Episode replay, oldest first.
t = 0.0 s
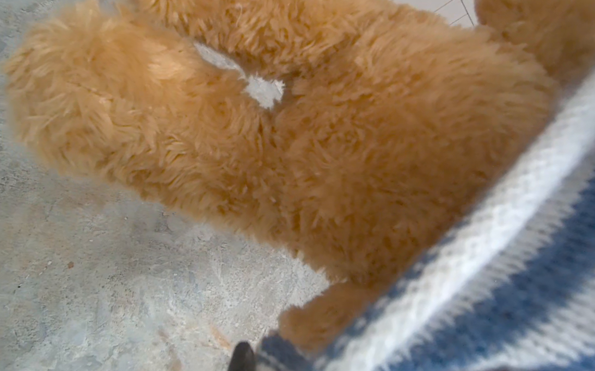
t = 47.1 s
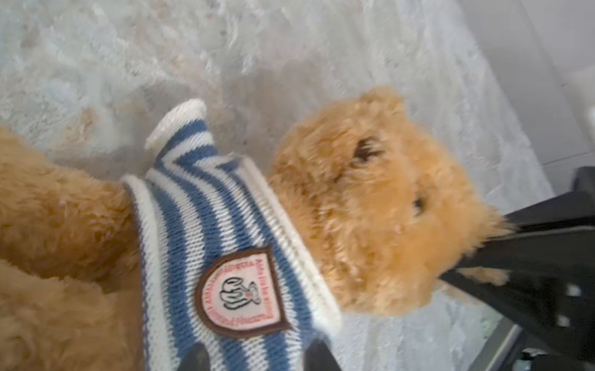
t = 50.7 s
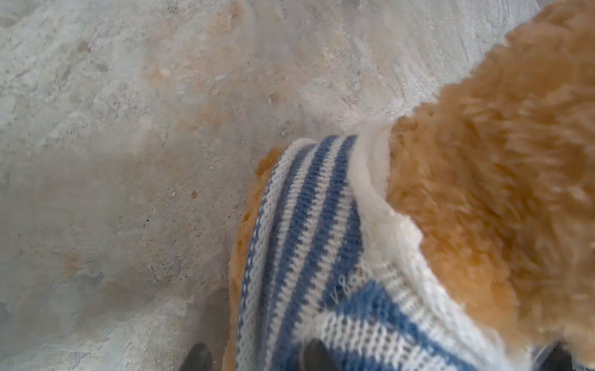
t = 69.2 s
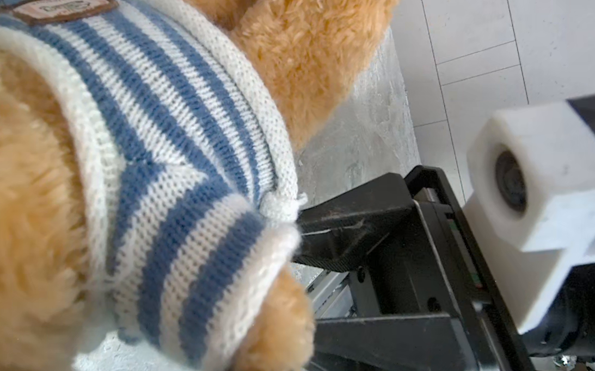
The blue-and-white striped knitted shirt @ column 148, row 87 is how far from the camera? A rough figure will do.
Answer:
Depth: 9cm.
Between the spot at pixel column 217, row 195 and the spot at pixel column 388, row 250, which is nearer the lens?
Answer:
The spot at pixel column 217, row 195.
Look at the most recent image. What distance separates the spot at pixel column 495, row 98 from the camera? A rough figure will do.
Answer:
Depth: 67cm.
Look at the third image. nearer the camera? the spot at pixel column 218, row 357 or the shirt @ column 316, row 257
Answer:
The shirt @ column 316, row 257 is nearer.
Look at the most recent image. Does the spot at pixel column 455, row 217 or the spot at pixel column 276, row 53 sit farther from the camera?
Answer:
My answer is the spot at pixel column 455, row 217.
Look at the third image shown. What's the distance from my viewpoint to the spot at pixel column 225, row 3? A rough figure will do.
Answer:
It's about 23cm away.
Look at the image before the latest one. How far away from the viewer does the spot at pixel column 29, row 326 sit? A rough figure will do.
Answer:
Depth: 15cm.
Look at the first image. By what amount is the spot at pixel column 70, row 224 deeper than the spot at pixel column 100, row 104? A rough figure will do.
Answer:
I'd say 14cm.
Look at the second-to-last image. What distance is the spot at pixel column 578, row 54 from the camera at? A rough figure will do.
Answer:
Roughly 10cm from the viewpoint.
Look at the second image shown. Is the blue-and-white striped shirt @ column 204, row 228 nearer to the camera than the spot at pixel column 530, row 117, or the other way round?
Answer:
That would be the blue-and-white striped shirt @ column 204, row 228.
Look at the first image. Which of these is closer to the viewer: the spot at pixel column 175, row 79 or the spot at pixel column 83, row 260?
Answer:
The spot at pixel column 175, row 79 sits closer.
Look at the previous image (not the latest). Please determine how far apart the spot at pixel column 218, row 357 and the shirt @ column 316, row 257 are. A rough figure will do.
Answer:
Estimated: 12cm.
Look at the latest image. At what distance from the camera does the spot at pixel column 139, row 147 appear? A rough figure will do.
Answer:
Around 8cm.
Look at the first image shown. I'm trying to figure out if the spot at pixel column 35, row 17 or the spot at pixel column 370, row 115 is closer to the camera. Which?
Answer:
Should be the spot at pixel column 370, row 115.
